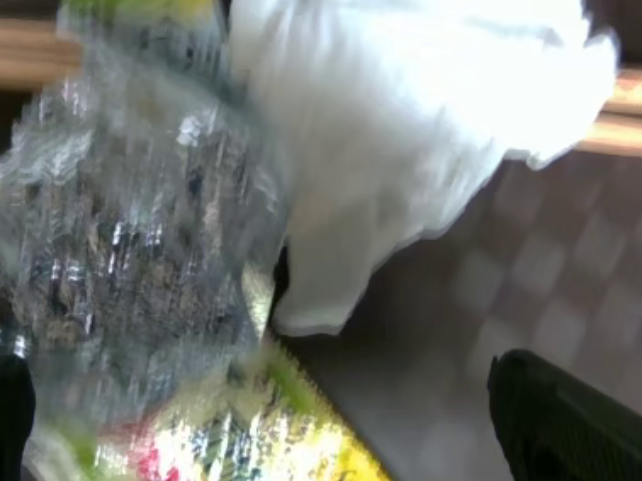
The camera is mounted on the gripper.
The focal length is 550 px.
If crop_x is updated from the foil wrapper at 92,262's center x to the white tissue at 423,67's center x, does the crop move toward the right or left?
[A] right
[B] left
A
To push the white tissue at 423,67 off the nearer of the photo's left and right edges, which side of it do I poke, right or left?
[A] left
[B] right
A
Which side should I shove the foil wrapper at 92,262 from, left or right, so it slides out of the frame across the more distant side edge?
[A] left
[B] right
A
